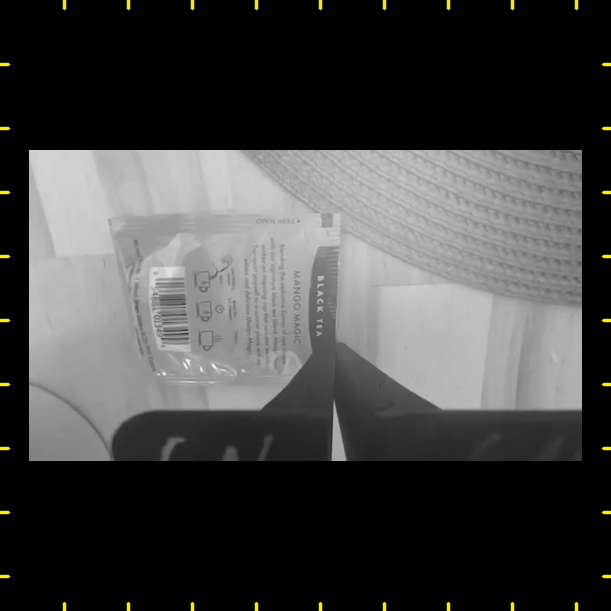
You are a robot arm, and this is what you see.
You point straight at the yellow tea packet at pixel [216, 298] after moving 41 millimeters to the left and 26 millimeters up.
